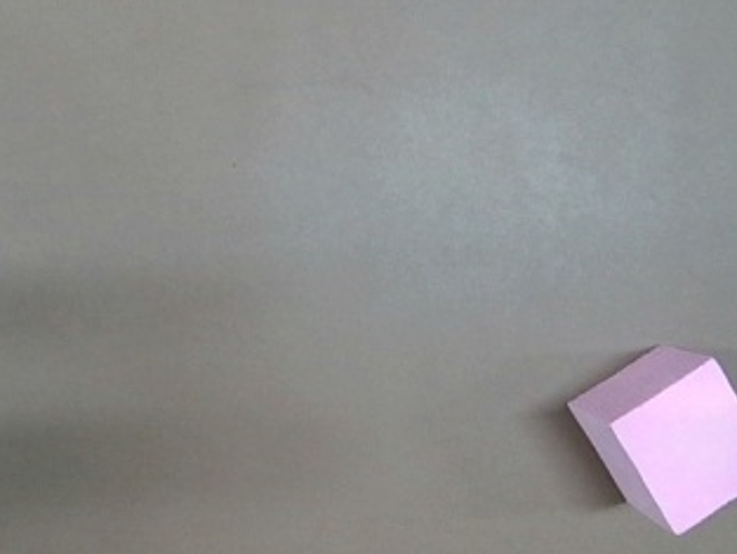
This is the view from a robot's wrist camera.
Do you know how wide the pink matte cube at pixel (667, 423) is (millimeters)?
about 71 mm
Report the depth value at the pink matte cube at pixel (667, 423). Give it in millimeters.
about 419 mm
